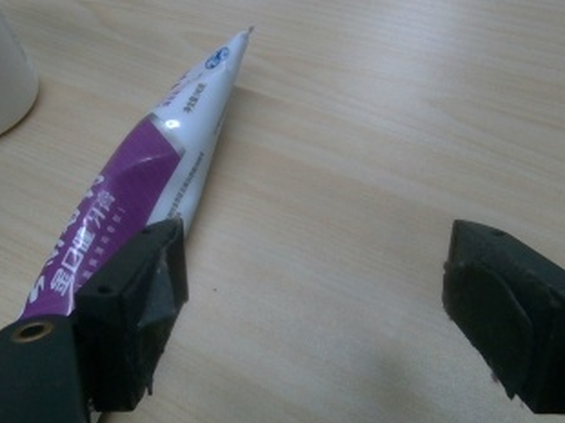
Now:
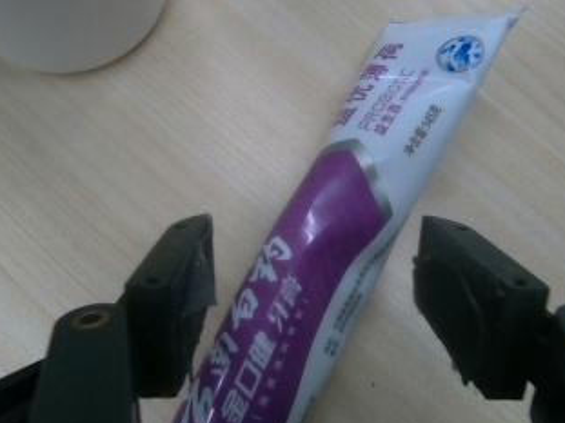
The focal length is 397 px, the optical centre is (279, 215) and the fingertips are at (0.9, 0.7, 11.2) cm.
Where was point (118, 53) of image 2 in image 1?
[4, 128]
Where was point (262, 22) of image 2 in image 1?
[109, 94]
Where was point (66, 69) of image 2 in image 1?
out of view
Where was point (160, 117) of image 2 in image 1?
[36, 159]
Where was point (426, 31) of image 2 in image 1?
[201, 60]
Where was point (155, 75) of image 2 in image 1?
[32, 137]
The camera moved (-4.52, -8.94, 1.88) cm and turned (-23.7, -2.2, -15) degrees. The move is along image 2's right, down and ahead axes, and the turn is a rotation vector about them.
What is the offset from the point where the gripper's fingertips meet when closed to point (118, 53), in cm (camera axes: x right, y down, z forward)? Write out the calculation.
Match in image 1: (4, 128)
Lens distortion: small
With the camera's turn undone = (4, 128) rotated by (23.7, 2.2, 15) degrees = (23, -157)
Shift in y = -157 - 53 = -210 px
Pixels from centre = -157 - 215 = -372 px
Depth = (focal length × move down - pixels from centre × move ahead) / shift = (397 × (-8.94) - (-372) × 1.88) / (-210) = (-3549.18 - (-699.36)) / (-210) = -2849.82 / (-210) = 13.6 cm
Right of the camera = (x - centre x) × depth / focal length = (118 - 279) × 13.6 / 397 = -5.5 cm
Down from the camera = (y - centre y) × depth / focal length = (53 - 215) × 13.6 / 397 = -5.5 cm
Offset = (right, down, depth) - fingertips = (-5.5, -5.5, 13.6) - (0.9, 0.7, 11.2) = (-6.4, -6.2, 2.4) cm
Between the fingers? no
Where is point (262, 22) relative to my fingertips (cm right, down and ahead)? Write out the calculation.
Match in image 1: (109, 94)
Lens distortion: small
With the camera's turn undone = (109, 94) rotated by (23.7, 2.2, 15) degrees = (153, -175)
Shift in y = -175 - 22 = -197 px
Pixels from centre = -175 - 215 = -390 px
Depth = (focal length × move down - pixels from centre × move ahead) / shift = (397 × (-8.94) - (-390) × 1.88) / (-197) = (-3549.18 - (-733.2)) / (-197) = -2815.98 / (-197) = 14.3 cm
Right of the camera = (x - centre x) × depth / focal length = (262 - 279) × 14.3 / 397 = -0.6 cm
Down from the camera = (y - centre y) × depth / focal length = (22 - 215) × 14.3 / 397 = -7.0 cm
Offset = (right, down, depth) - fingertips = (-0.6, -7.0, 14.3) - (0.9, 0.7, 11.2) = (-1.5, -7.7, 3.1) cm
Between the fingers? no
